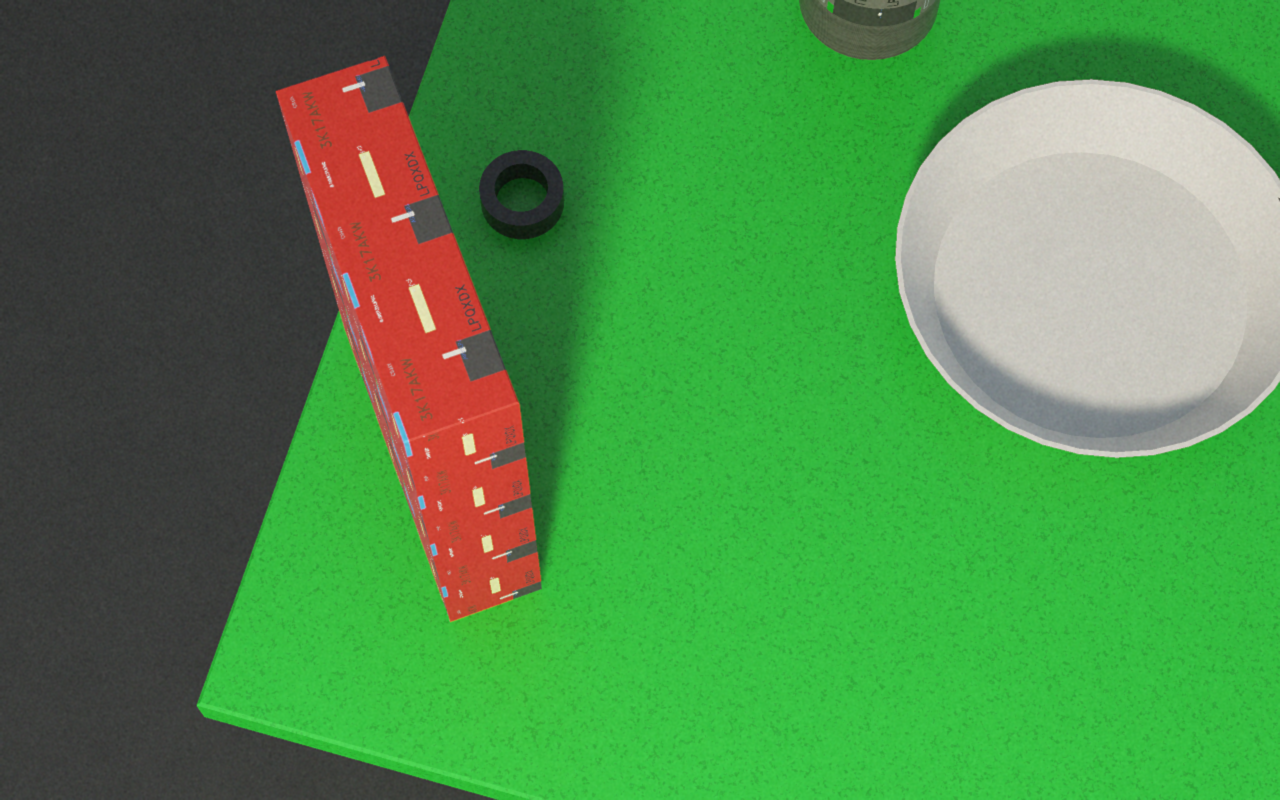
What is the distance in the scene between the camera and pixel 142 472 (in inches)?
89.39

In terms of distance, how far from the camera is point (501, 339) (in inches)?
53.87

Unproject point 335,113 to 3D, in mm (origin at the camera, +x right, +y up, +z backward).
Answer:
(-144, 136, -1099)

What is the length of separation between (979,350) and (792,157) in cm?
16.7

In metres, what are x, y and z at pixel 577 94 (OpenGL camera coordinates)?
(-0.039, 0.188, -1.429)

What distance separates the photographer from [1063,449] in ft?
4.251

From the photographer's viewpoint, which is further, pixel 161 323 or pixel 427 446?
pixel 161 323

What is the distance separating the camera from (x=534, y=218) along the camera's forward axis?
137.7cm

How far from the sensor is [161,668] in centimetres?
219.8

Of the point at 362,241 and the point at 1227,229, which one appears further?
the point at 1227,229

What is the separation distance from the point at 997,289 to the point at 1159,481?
14.8 cm

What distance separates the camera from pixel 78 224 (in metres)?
2.370

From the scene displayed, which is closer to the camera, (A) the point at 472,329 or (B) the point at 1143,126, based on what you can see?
(A) the point at 472,329

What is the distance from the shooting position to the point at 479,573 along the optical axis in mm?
1245

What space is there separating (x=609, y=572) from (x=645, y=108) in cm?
29.9

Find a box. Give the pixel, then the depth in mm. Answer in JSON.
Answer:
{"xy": [417, 334], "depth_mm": 1057}

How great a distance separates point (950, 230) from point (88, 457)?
1.156 m

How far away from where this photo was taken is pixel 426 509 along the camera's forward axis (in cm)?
112.6
